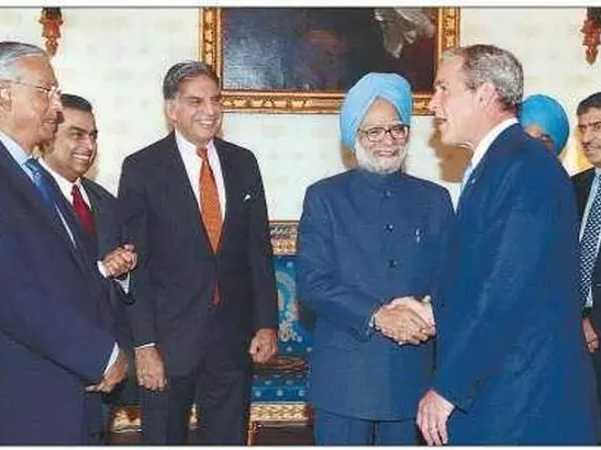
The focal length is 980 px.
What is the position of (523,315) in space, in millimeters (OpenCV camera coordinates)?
(673, 274, 2967)

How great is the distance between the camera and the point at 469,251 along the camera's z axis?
2994 mm

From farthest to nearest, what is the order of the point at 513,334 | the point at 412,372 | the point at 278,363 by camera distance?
the point at 278,363
the point at 412,372
the point at 513,334

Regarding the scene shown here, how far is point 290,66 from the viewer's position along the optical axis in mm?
5664

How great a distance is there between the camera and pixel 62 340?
3.18 m

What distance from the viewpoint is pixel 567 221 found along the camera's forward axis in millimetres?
3000

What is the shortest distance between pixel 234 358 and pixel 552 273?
151cm

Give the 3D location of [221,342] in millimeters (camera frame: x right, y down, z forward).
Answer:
(-322, 480, 3993)

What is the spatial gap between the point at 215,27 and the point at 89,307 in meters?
2.68

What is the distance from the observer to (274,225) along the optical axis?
18.8 feet

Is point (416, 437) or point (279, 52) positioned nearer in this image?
point (416, 437)

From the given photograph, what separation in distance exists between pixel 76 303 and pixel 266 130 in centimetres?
272

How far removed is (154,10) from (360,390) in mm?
3050

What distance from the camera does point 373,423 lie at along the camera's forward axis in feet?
11.8

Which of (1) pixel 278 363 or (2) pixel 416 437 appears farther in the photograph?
(1) pixel 278 363

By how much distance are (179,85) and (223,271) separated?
2.60ft

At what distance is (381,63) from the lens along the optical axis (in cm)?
572

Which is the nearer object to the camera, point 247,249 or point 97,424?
point 97,424

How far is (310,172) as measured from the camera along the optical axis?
5.89 metres

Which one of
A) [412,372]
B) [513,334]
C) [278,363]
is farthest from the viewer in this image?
[278,363]

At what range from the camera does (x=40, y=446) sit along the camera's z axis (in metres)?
3.25

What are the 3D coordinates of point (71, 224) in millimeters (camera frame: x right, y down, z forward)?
(-788, -2, 3385)

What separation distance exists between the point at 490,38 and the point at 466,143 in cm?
288
